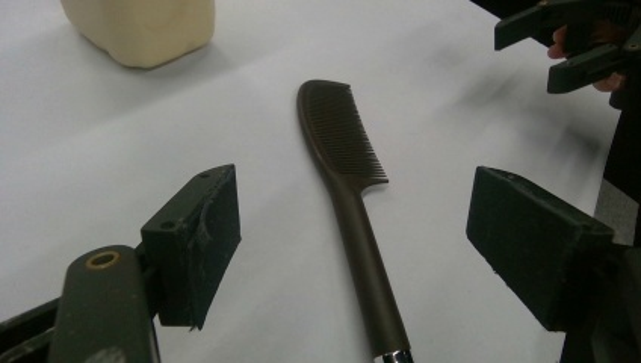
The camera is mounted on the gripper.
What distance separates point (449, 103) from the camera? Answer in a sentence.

The distance between the camera and point (449, 103) comes out to 0.314 m.

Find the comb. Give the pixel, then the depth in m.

(351, 201), 0.202 m

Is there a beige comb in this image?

No.

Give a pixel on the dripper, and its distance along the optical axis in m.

No dripper in view, so I can't say.

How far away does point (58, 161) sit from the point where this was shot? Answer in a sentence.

By my estimate, point (58, 161) is 0.181 m from the camera.

